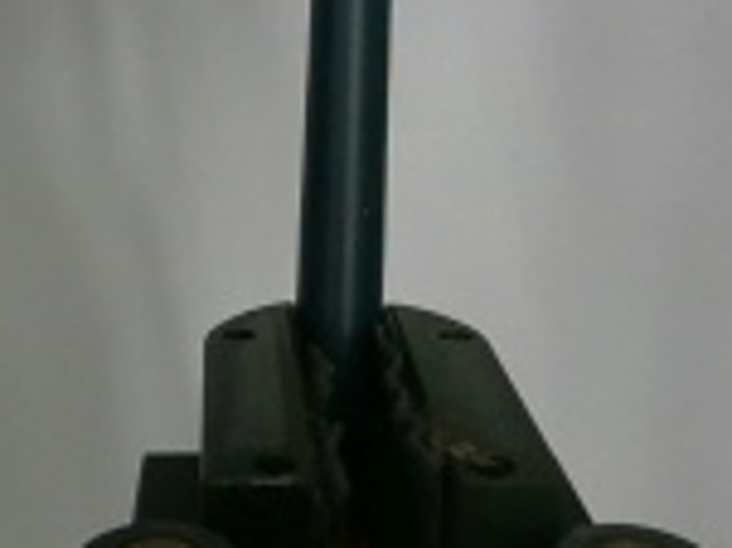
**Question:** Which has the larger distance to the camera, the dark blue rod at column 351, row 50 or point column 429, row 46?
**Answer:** Point column 429, row 46 is deeper.

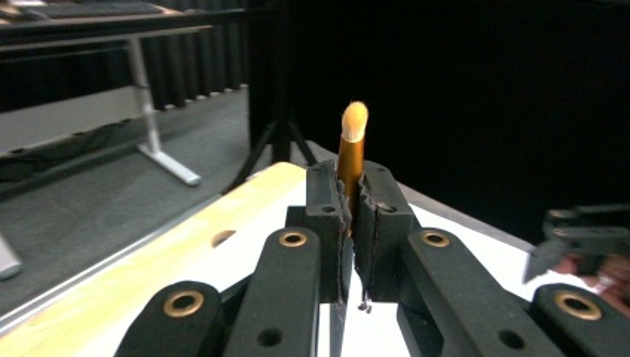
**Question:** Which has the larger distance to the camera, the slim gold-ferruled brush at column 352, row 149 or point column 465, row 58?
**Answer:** Point column 465, row 58 is deeper.

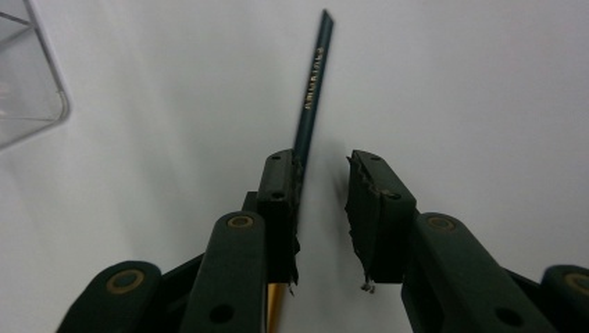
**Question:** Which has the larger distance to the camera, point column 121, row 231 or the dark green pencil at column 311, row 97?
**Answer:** Point column 121, row 231 is deeper.

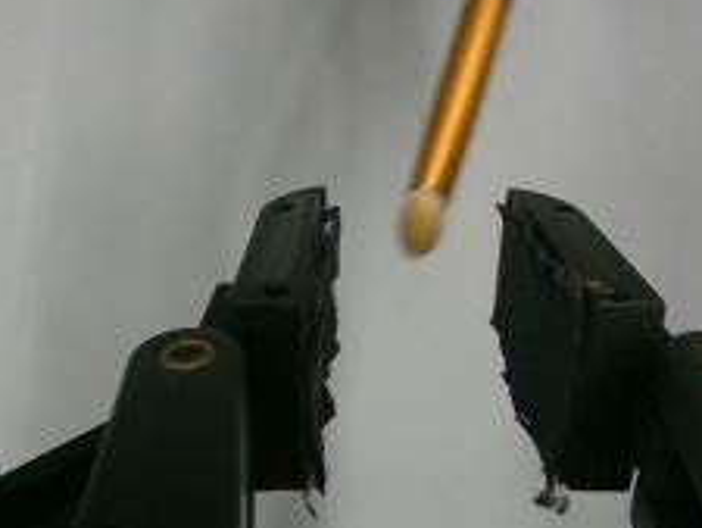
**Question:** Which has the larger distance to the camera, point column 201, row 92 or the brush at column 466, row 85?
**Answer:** Point column 201, row 92 is deeper.

